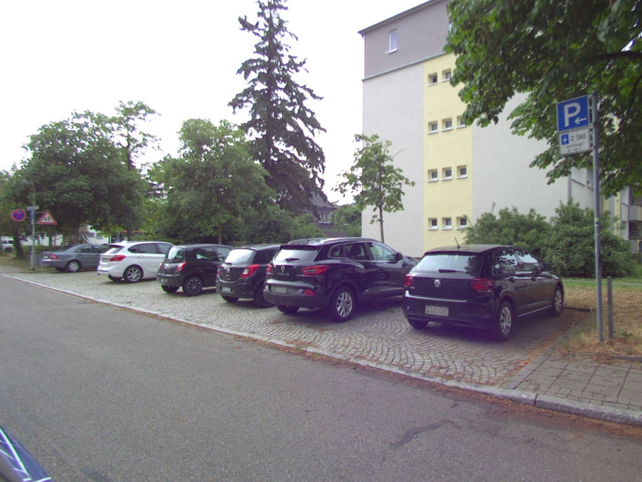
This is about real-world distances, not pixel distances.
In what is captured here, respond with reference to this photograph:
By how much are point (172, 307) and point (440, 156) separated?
18035 millimetres

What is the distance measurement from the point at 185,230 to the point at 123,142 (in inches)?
350

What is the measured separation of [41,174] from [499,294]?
79.5ft

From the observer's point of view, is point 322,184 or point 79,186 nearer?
point 79,186

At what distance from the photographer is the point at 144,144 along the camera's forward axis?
38476 millimetres

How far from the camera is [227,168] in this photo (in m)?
20.9

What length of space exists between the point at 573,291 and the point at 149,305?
35.5 feet

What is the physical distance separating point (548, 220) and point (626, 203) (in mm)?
19414

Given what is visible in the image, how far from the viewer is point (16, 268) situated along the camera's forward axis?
25.4m

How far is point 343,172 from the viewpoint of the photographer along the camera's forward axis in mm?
15554

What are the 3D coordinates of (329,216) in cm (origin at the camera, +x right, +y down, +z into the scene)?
(137, -364, 6226)

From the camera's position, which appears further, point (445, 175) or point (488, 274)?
point (445, 175)

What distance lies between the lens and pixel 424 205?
80.0ft

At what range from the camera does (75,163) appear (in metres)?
24.3

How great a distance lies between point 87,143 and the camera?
2568cm

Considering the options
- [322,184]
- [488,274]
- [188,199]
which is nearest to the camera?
[488,274]

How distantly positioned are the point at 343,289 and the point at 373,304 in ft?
6.96

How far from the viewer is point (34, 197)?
22484 mm

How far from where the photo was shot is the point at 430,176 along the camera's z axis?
2443 cm

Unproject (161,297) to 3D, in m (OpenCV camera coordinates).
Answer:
(-4.66, 1.59, 12.50)

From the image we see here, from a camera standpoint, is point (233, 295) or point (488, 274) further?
point (233, 295)

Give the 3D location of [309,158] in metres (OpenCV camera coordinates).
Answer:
(-1.21, -8.95, 46.54)

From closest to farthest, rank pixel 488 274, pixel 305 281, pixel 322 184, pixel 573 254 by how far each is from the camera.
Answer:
pixel 488 274, pixel 305 281, pixel 573 254, pixel 322 184
